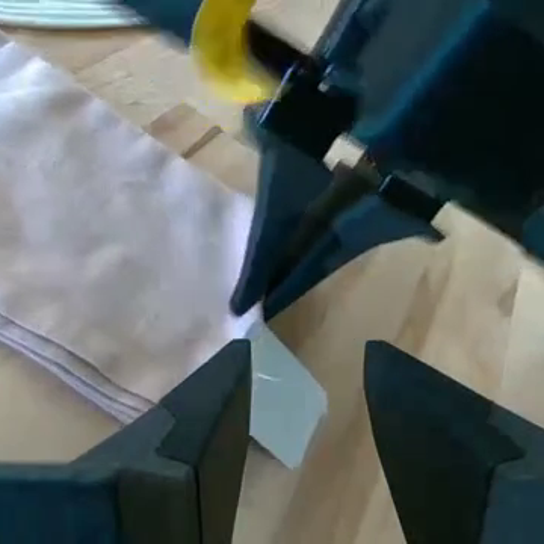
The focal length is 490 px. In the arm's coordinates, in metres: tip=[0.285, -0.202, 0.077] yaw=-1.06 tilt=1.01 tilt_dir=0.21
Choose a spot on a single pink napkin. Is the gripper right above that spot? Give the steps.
Single pink napkin: at (0, 197)
Going straight down, the gripper lands at: (183, 456)
Offset right in the image ≈ -0.086 m
Offset up in the image ≈ 0.092 m
Image right, in the arm's axes = (cos(yaw), sin(yaw)) = (cos(-1.06), sin(-1.06)) = (0.489, -0.872)
Image up, in the arm's axes = (-sin(yaw), cos(yaw)) = (0.872, 0.489)
Move = offset right × image right + offset up × image up = -0.086 × (0.489, -0.872) + 0.092 × (0.872, 0.489) = (0.038, 0.120) m
Target = tip + move = (0.285, -0.202) + (0.038, 0.120) = (0.323, -0.082) m
Distance to move = √(0.038² + 0.120²) = 0.126 m
Lined up (within 0.02 m)? 0.126 ≥ 0.02, so no
